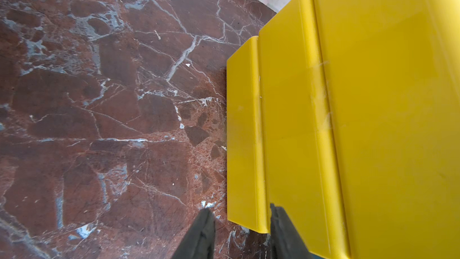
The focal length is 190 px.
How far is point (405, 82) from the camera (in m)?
0.099
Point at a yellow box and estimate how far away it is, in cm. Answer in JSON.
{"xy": [246, 192], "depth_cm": 19.9}
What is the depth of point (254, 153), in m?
0.193
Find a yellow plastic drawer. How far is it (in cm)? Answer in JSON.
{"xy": [302, 178], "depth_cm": 14.3}
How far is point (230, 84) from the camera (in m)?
0.253
